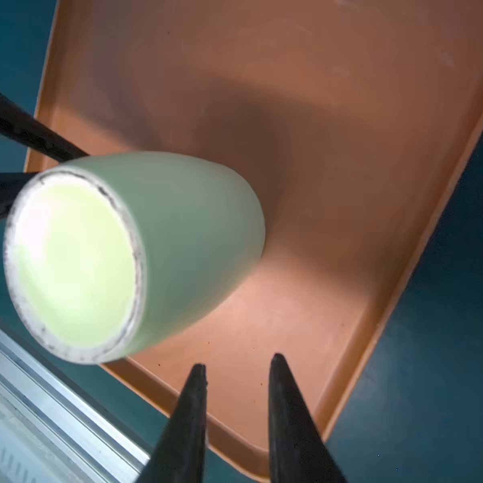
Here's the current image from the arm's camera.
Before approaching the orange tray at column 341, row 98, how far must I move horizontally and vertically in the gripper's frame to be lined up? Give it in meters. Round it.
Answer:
0.06 m right, 0.08 m up
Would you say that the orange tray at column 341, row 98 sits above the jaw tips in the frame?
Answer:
yes
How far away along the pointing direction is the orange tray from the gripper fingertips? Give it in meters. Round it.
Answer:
roughly 0.10 m
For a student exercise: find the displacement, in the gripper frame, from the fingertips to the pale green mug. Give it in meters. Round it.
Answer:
0.04 m left, 0.03 m up, 0.01 m forward
